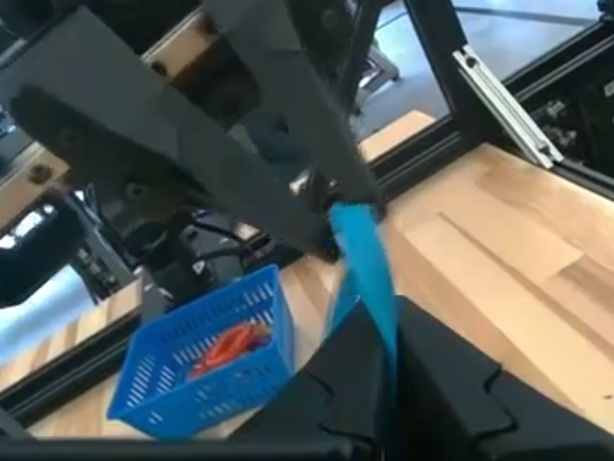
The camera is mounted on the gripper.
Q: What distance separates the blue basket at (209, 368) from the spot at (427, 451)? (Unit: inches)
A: 16.6 inches
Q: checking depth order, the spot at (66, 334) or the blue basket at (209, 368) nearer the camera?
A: The blue basket at (209, 368)
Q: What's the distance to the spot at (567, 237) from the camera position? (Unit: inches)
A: 17.3 inches
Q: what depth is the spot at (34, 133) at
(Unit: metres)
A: 0.132 metres
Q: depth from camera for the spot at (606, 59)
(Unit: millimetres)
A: 614 millimetres
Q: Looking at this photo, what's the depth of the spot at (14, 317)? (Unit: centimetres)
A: 323.4 centimetres
